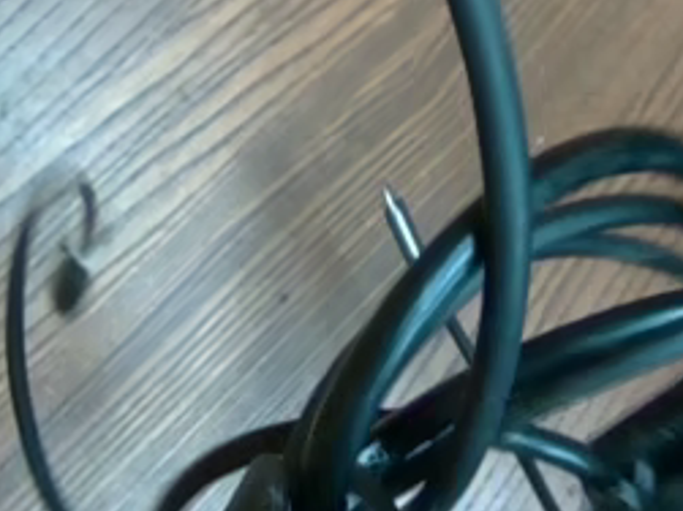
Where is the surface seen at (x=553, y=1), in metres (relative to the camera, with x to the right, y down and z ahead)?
(0.097, -0.117, 0.399)

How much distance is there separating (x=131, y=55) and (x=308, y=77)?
0.07 metres

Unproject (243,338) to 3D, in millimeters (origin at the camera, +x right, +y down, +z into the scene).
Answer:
(-38, 31, 342)

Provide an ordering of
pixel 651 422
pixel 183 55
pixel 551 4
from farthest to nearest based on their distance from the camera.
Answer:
1. pixel 551 4
2. pixel 183 55
3. pixel 651 422

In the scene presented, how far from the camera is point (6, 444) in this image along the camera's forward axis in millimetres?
309

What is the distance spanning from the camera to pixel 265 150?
1.131 feet

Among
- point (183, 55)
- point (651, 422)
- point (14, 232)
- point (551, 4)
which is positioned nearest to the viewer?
point (651, 422)

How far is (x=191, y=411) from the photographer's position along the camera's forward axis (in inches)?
13.19

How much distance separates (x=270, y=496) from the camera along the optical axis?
83 millimetres

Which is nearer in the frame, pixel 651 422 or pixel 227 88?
pixel 651 422

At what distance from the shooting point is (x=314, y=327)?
35.4cm

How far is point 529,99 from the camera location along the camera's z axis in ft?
1.29

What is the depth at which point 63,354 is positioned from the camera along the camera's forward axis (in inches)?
12.43

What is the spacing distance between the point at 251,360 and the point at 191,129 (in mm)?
91

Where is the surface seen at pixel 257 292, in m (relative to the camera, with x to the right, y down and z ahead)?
(-0.033, 0.014, 0.345)

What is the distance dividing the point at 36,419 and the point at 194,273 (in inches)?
2.98

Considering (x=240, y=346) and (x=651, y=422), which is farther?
(x=240, y=346)

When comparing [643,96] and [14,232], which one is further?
[643,96]

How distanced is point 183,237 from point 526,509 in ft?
0.63

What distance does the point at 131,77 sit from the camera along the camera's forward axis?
1.061 feet

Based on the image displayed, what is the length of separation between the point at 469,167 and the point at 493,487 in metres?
0.14

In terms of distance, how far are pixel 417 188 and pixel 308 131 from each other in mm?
54

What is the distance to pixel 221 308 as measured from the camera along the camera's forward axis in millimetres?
339
